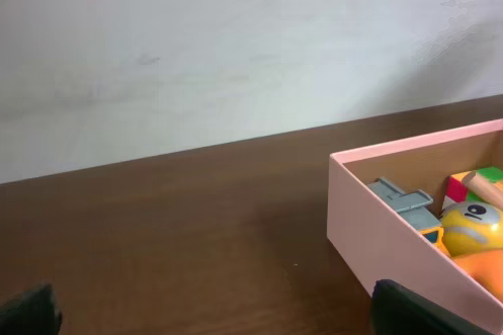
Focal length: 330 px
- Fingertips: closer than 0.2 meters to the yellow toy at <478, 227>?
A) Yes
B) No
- B)
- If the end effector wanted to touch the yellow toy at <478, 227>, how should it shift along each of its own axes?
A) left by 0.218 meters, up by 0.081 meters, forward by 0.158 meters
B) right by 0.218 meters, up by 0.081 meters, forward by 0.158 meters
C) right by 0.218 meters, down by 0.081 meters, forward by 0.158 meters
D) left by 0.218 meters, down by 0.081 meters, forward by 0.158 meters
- C)
